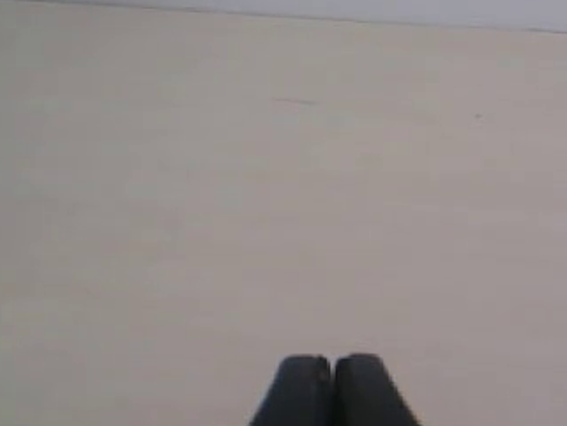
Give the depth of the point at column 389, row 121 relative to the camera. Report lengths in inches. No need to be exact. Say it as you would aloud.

twenty-two inches

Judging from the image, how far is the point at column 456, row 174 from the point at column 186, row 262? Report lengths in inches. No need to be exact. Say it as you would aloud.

seven inches

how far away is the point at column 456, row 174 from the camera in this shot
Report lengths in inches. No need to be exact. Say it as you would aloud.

twenty inches

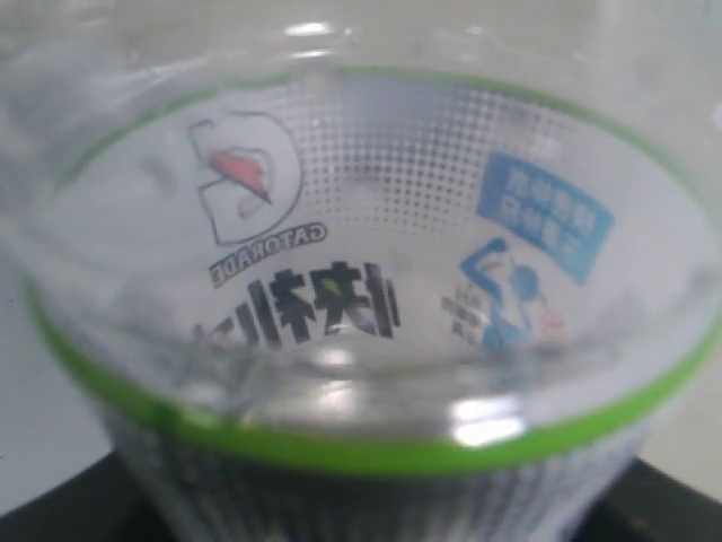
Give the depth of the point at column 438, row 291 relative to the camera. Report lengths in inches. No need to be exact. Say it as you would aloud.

ten inches

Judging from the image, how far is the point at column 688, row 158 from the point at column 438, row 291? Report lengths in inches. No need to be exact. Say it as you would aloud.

seven inches

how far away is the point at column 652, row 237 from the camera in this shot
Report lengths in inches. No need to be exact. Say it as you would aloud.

eleven inches

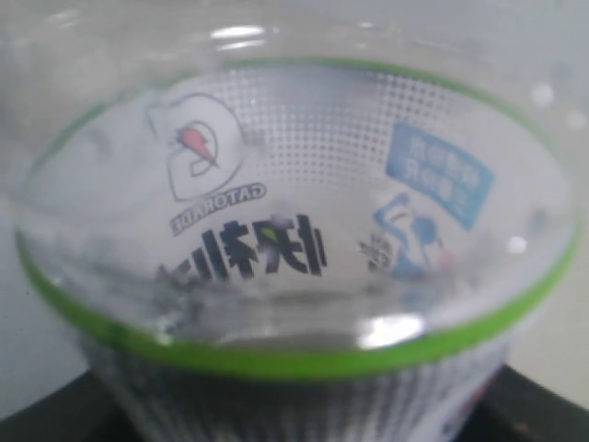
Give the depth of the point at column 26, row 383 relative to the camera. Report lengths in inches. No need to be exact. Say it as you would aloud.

eight inches

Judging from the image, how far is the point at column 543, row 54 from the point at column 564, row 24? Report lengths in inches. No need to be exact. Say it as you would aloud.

one inch

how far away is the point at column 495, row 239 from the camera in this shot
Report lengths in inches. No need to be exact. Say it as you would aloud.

eleven inches

